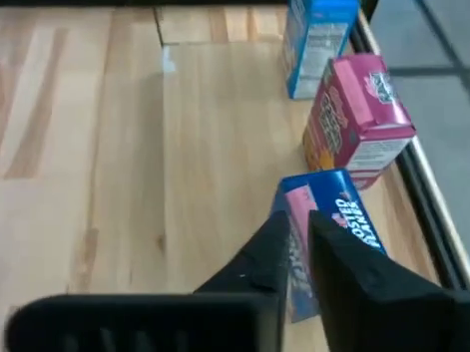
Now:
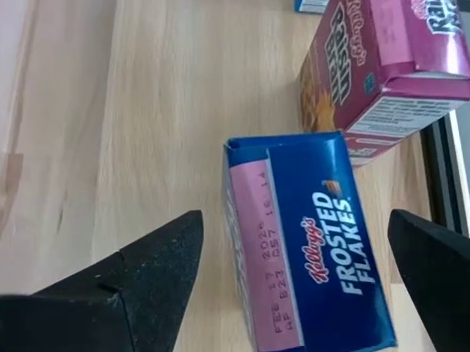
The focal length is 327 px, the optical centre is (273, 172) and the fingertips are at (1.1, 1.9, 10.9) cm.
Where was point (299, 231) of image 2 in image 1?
[332, 221]
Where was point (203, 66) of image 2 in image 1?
[231, 145]
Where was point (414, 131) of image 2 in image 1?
[388, 163]
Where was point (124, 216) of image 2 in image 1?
[187, 262]
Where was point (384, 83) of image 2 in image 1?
[361, 134]
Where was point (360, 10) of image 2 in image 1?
[339, 96]
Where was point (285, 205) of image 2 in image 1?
[322, 208]
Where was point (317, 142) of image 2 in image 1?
[332, 172]
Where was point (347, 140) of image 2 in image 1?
[347, 172]
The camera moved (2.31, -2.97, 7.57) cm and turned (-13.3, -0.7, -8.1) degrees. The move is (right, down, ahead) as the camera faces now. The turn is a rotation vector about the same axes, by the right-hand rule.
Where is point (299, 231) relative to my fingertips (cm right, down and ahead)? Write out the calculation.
Match in image 1: (332, 221)
Lens distortion: small
Corrected for the turn = (332, 221) rotated by (13.3, 0.7, 8.1) degrees = (333, 153)
Parallax in y = 153 - 231 = -78 px
Pixels from centre = 153 - 172 = -19 px
Depth = (focal length * move down - pixels from centre * move ahead) / parallax = (327 * (-2.97) - (-19) * 7.57) / (-78) = (-971.19 - (-143.83)) / (-78) = -827.36 / (-78) = 10.6 cm
Right of the camera = (x - centre x) * depth / focal length = (299 - 273) * 10.6 / 327 = 0.8 cm
Down from the camera = (y - centre y) * depth / focal length = (231 - 172) * 10.6 / 327 = 1.9 cm
Offset = (right, down, depth) - fingertips = (0.8, 1.9, 10.6) - (1.1, 1.9, 10.9) = (-0.3, 0.0, -0.3) cm
Would the fingertips close on that exact spot? yes
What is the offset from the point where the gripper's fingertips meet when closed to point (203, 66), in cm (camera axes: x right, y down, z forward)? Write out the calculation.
Match in image 1: (231, 145)
Lens distortion: small
Corrected for the turn = (231, 145) rotated by (13.3, 0.7, 8.1) degrees = (243, 60)
Parallax in x = 243 - 203 = 40 px
Pixels from centre = 243 - 273 = -30 px
Depth = (focal length * move right - pixels from centre * move ahead) / parallax = (327 * 2.31 - (-30) * 7.57) / 40 = (755.37 - (-227.1)) / 40 = 982.47 / 40 = 24.6 cm
Right of the camera = (x - centre x) * depth / focal length = (203 - 273) * 24.6 / 327 = -5.3 cm
Down from the camera = (y - centre y) * depth / focal length = (66 - 172) * 24.6 / 327 = -8.0 cm
Offset = (right, down, depth) - fingertips = (-5.3, -8.0, 24.6) - (1.1, 1.9, 10.9) = (-6.4, -9.9, 13.7) cm
Would the fingertips close on that exact spot? no
